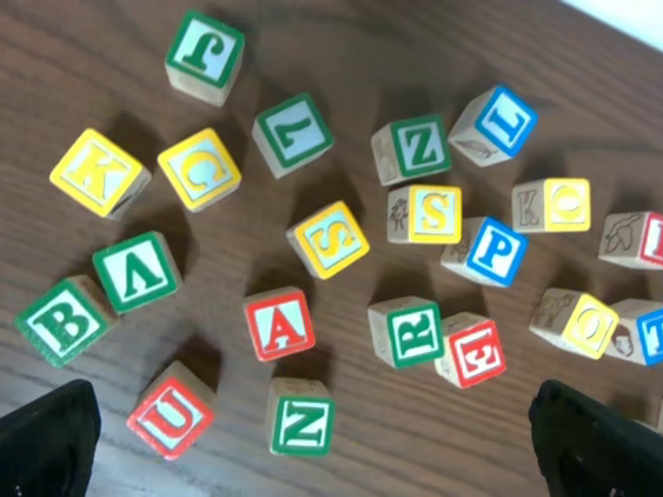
Query: If we only count the gripper's forward direction, how far is the cube at pixel 281,325 from the fingertips?
Result: 110 mm
Query: How far do the fingertips need to slide left or right to match up with the cube at pixel 281,325?
Result: left: 14 mm
